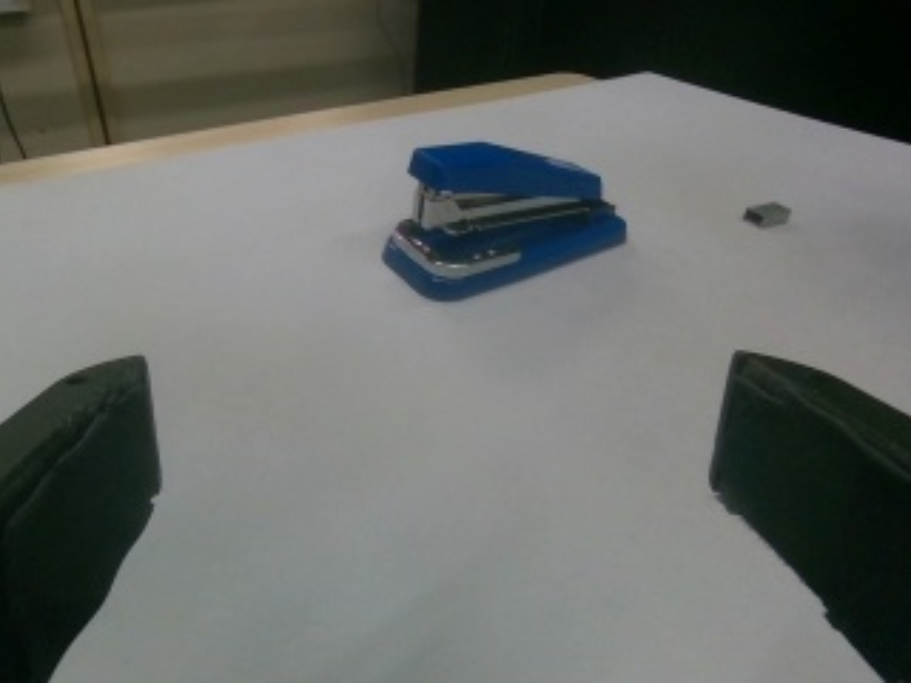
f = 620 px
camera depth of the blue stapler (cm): 31
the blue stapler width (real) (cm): 7
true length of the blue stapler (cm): 11
